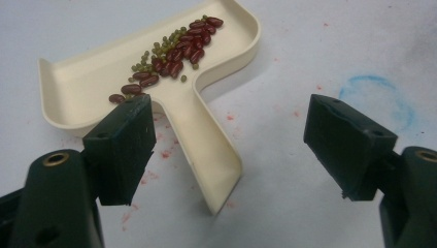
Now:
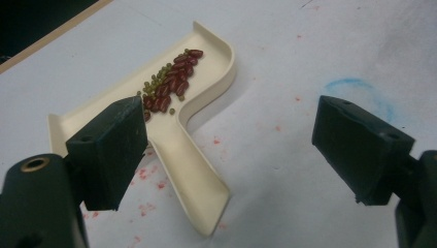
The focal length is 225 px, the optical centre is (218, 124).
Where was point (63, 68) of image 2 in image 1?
[57, 11]
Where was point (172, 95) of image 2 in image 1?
[185, 61]
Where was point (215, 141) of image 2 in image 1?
[229, 116]
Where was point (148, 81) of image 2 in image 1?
[159, 42]
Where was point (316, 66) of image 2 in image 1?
[341, 58]
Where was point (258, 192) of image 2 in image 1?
[271, 175]
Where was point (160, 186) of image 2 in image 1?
[164, 155]
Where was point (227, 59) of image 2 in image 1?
[249, 34]
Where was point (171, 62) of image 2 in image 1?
[186, 26]
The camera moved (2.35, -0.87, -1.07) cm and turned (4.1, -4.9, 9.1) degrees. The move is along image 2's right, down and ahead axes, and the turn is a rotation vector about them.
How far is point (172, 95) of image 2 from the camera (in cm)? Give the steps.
In image 1: (185, 61)
Lens distortion: small
Without the rotation = (185, 61) rotated by (-4.1, 4.9, -9.1) degrees = (197, 83)
Shift in x = 197 - 172 = 25 px
Pixels from centre = 197 - 218 = -21 px
Depth = (focal length × move right - pixels from centre × move ahead) / shift = (225 × 2.35 - (-21) × (-1.07)) / 25 = (528.75 - 22.47) / 25 = 506.28 / 25 = 20.3 cm
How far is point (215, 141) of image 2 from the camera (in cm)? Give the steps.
In image 1: (229, 116)
Lens distortion: small
Without the rotation = (229, 116) rotated by (-4.1, 4.9, -9.1) degrees = (248, 129)
Shift in x = 248 - 215 = 33 px
Pixels from centre = 248 - 218 = 30 px
Depth = (focal length × move right - pixels from centre × move ahead) / shift = (225 × 2.35 - 30 × (-1.07)) / 33 = (528.75 - (-32.1)) / 33 = 560.85 / 33 = 17.0 cm
